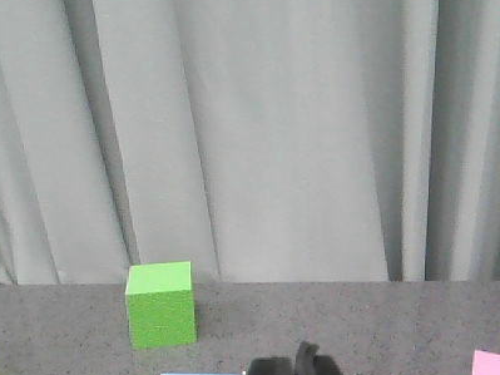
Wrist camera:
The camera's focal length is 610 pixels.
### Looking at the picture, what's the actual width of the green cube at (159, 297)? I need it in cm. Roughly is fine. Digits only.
6

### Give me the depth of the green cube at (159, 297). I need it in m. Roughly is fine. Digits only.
0.57

